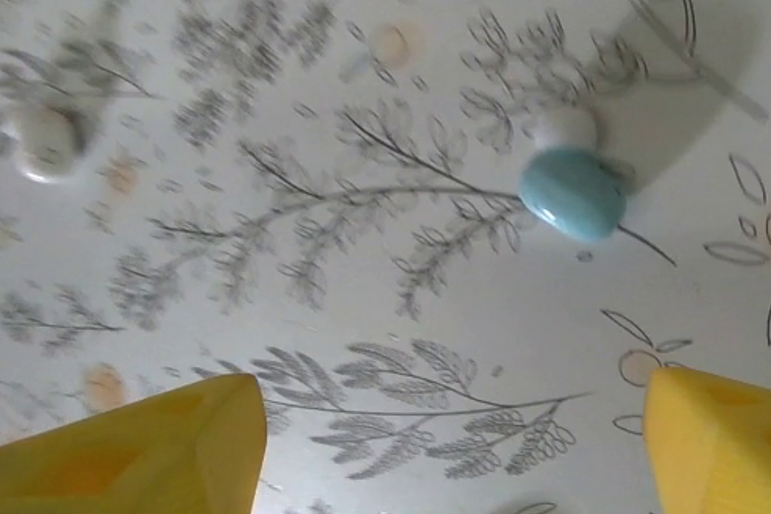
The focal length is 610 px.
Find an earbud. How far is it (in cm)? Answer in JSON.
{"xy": [570, 186], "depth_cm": 11.8}
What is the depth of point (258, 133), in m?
0.16
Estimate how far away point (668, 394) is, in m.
0.09
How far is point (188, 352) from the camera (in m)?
0.18
